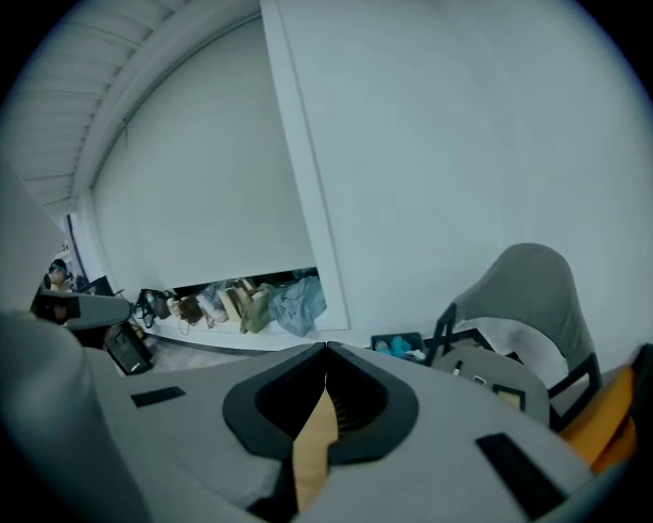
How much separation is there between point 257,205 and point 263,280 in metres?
0.558

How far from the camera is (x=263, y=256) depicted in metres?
1.003

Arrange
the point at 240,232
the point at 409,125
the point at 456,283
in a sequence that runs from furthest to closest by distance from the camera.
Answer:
the point at 240,232, the point at 456,283, the point at 409,125

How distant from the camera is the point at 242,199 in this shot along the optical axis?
2.869 ft

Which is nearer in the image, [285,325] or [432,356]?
[432,356]

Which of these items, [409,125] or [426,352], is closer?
[409,125]

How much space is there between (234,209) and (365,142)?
0.824 metres

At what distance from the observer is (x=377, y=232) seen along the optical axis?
0.687 metres

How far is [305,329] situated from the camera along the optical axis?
2.745 feet

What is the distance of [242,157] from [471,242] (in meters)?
1.319

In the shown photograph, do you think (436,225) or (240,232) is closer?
(436,225)

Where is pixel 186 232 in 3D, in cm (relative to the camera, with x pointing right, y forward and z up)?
(-106.7, 99.8, 22.3)

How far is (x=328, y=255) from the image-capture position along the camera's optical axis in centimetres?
74.2

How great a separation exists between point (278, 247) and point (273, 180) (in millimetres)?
392

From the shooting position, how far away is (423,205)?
0.619 metres

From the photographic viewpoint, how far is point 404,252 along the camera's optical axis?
0.705 metres

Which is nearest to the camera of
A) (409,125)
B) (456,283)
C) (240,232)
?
(409,125)

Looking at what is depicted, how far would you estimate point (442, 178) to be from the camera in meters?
0.563

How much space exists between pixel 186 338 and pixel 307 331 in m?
1.369

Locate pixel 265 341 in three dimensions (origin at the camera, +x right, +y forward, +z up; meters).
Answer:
(-0.425, 1.030, -0.562)

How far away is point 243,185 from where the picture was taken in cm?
84.2

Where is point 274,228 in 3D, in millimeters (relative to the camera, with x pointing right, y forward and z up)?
(-308, 923, 198)

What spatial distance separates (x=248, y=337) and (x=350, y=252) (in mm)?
942
